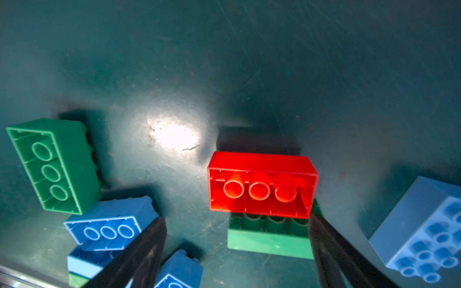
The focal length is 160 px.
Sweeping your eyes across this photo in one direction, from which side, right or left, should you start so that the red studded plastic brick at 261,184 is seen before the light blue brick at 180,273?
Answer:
right
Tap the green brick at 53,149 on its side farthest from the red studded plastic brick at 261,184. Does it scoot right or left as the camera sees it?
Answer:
right
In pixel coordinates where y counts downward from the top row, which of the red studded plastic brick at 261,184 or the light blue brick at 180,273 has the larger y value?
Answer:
the light blue brick
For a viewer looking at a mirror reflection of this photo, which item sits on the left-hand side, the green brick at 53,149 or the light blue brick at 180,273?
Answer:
the light blue brick
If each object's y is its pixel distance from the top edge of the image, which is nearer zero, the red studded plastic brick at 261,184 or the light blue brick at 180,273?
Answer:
the red studded plastic brick
